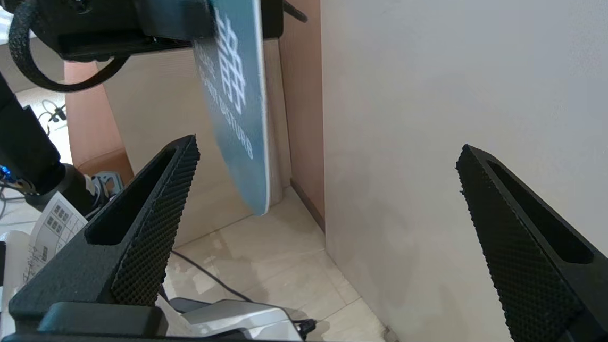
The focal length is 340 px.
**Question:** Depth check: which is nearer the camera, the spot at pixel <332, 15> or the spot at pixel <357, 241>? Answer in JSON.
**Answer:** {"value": "spot at pixel <332, 15>"}

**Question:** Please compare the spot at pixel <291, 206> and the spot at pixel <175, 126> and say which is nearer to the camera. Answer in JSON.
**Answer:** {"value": "spot at pixel <175, 126>"}

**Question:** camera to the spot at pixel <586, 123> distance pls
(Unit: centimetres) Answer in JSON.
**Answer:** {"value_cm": 27.3}

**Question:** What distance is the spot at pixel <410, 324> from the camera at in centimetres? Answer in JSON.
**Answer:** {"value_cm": 72.6}

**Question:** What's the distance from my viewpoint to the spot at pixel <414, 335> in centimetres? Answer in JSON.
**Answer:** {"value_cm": 72.7}

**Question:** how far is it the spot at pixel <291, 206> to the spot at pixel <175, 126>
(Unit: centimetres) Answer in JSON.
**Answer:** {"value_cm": 46.8}

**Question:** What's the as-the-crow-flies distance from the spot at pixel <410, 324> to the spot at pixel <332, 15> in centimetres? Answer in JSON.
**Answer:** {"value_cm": 62.7}

